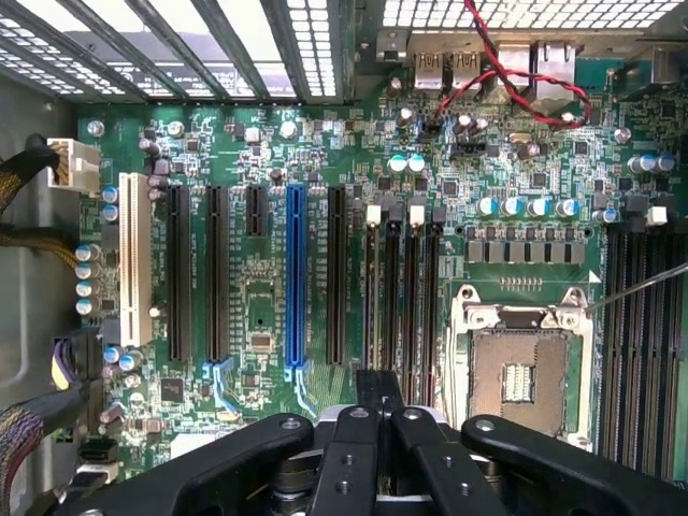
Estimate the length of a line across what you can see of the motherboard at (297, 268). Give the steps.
Actual span ≈ 30.0 cm
Opposite edges: (77, 268), (664, 268)
Apparent span = 664 - 77 = 587 px
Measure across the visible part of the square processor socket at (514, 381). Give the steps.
Actual span ≈ 4.8 cm
Opposite edges: (472, 379), (564, 384)
Apparent span = sqrt((564 - 472)^2 + (384 - 379)^2) = 92 px
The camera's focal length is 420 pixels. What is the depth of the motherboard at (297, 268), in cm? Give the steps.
Distance = focal length * actual span / apparent span = 420 * 30.0 / 587 = 21.5 cm
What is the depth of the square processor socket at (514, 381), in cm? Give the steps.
Distance = focal length * actual span / apparent span = 420 * 4.8 / 92 = 21.9 cm
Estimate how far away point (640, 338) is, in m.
0.219
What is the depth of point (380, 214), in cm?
20.2
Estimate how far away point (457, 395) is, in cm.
22.1
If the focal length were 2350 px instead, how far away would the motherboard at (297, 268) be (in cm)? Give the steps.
Distance = focal length * actual span / apparent span = 2350 * 30.0 / 587 = 120.1 cm
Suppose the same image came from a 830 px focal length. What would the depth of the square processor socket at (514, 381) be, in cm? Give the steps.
Distance = focal length * actual span / apparent span = 830 * 4.8 / 92 = 43.3 cm
